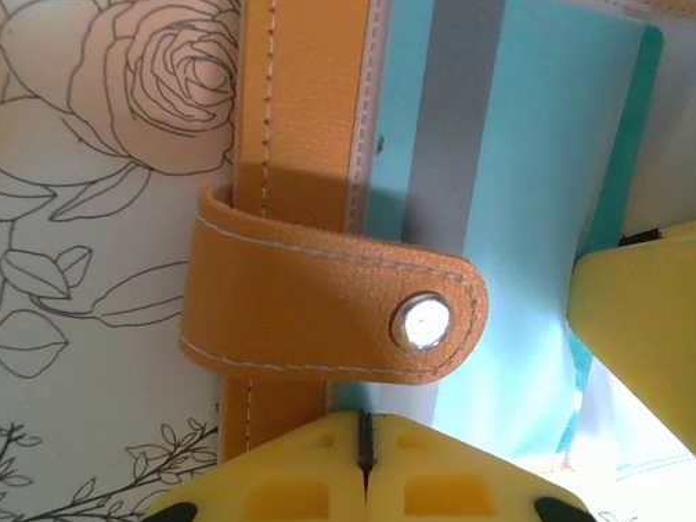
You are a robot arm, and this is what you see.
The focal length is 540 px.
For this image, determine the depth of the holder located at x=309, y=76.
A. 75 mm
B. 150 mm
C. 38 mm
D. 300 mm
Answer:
A.
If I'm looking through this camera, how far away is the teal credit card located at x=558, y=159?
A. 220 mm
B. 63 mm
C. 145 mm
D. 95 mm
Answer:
D.
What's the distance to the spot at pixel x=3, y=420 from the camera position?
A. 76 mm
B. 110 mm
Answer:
A.
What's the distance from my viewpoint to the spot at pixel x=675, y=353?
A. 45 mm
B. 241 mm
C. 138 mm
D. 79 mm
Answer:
D.
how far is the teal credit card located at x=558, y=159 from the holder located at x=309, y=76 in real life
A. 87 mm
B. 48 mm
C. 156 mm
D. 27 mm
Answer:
B.
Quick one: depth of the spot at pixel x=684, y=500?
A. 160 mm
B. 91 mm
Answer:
A.
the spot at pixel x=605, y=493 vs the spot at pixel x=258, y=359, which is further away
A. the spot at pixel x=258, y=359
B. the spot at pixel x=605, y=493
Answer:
B.
